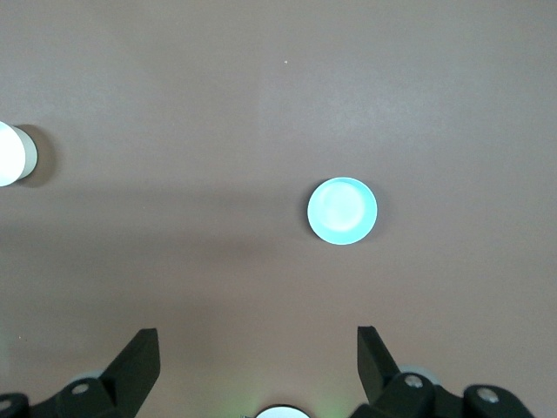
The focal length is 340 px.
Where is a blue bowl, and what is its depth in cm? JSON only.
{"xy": [343, 204], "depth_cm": 62.0}
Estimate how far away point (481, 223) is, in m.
0.618
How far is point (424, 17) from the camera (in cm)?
55.7
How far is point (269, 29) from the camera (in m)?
0.577
